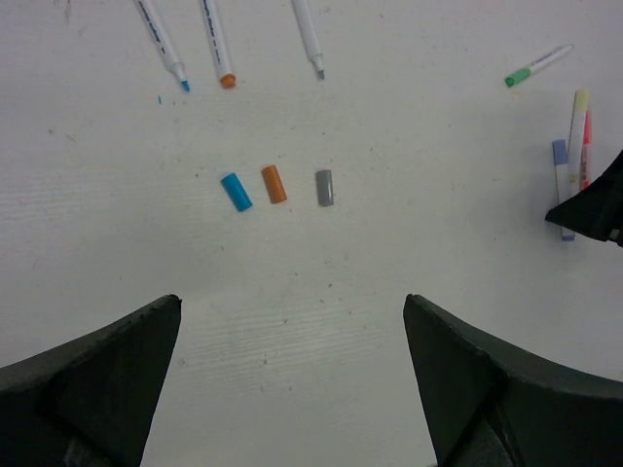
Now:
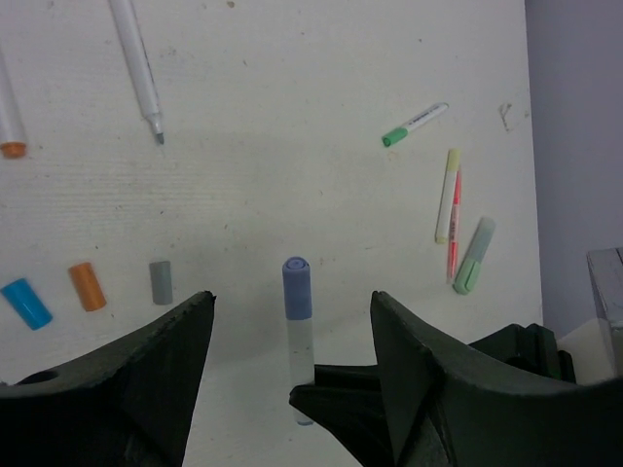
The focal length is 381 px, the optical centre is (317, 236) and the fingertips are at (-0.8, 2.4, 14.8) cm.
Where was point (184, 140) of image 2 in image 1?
[338, 77]
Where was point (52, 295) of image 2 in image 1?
[251, 188]
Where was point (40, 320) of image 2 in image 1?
[245, 204]
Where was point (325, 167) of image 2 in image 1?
[452, 104]
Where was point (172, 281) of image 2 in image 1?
[333, 188]
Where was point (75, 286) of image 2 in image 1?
[265, 184]
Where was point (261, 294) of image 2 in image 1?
[402, 209]
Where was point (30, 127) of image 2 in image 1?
[237, 67]
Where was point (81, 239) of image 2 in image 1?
[269, 149]
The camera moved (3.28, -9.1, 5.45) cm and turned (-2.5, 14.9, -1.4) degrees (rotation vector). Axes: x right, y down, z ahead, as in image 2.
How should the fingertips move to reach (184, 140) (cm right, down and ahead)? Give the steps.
In image 1: (338, 77)
Lens distortion: small
Without the rotation = (338, 77) rotated by (2.5, -14.9, 1.4) degrees = (242, 53)
Parallax in y = 53 - 140 = -87 px
Pixels from centre = 53 - 236 = -183 px
Depth = (focal length * move down - pixels from centre * move ahead) / parallax = (381 * (-9.1) - (-183) * 5.45) / (-87) = (-3467.1 - (-997.35)) / (-87) = -2469.75 / (-87) = 28.4 cm
Right of the camera = (x - centre x) * depth / focal length = (184 - 317) * 28.4 / 381 = -9.9 cm
Down from the camera = (y - centre y) * depth / focal length = (140 - 236) * 28.4 / 381 = -7.2 cm
Offset = (right, down, depth) - fingertips = (-9.9, -7.2, 28.4) - (-0.8, 2.4, 14.8) = (-9.1, -9.6, 13.6) cm
Between the fingers? no
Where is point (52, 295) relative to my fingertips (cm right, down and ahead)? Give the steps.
In image 1: (251, 188)
Lens distortion: small
Without the rotation = (251, 188) rotated by (2.5, -14.9, 1.4) degrees = (142, 163)
Parallax in y = 163 - 295 = -132 px
Pixels from centre = 163 - 236 = -73 px
Depth = (focal length * move down - pixels from centre * move ahead) / parallax = (381 * (-9.1) - (-73) * 5.45) / (-132) = (-3467.1 - (-397.85)) / (-132) = -3069.25 / (-132) = 23.3 cm
Right of the camera: about -16.5 cm
Down from the camera: about 3.7 cm
Offset = (right, down, depth) - fingertips = (-16.5, 3.7, 23.3) - (-0.8, 2.4, 14.8) = (-15.7, 1.3, 8.5) cm
Between the fingers? no
